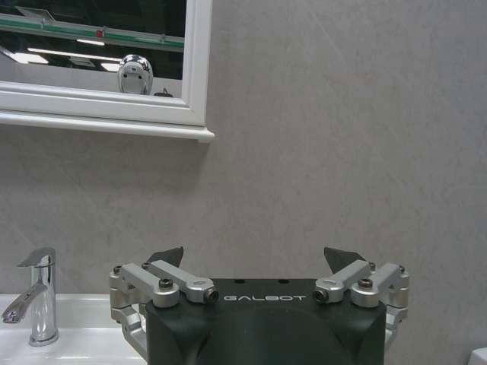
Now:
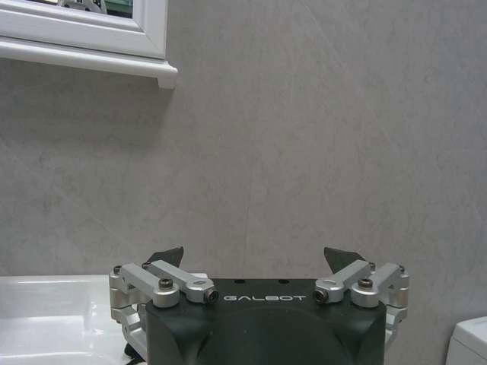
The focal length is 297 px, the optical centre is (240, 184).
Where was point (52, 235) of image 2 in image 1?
[112, 261]
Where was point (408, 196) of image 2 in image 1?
[416, 228]
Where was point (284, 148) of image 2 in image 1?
[301, 189]
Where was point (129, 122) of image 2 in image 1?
[175, 170]
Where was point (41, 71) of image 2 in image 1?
[110, 134]
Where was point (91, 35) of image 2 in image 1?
[151, 113]
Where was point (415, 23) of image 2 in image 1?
[415, 79]
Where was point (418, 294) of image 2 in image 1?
[431, 320]
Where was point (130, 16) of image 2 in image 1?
[180, 97]
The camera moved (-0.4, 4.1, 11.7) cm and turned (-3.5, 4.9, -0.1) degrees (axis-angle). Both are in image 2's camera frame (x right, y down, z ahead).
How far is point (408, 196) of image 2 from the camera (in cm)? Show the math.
Same point in image 1: (416, 228)
Lens distortion: small
Corrected for the turn = (416, 228) rotated by (3.5, -4.9, 0.1) degrees = (382, 208)
Parallax in x = 382 - 408 = -26 px
Pixels from centre = 382 - 240 = 142 px
Depth = (focal length * move right - pixels from centre * move ahead) / parallax = (297 * (-0.4) - 142 * 11.7) / (-26) = (-118.8 - 1661.4) / (-26) = -1780.2 / (-26) = 68.5 cm
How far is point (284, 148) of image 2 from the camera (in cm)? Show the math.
Same point in image 1: (301, 189)
Lens distortion: small
Corrected for the turn = (301, 189) rotated by (3.5, -4.9, 0.1) degrees = (275, 171)
Parallax in y = 171 - 148 = 23 px
Pixels from centre = 171 - 184 = -13 px
Depth = (focal length * move down - pixels from centre * move ahead) / parallax = (297 * 4.1 - (-13) * 11.7) / 23 = (1217.7 - (-152.1)) / 23 = 1369.8 / 23 = 59.6 cm
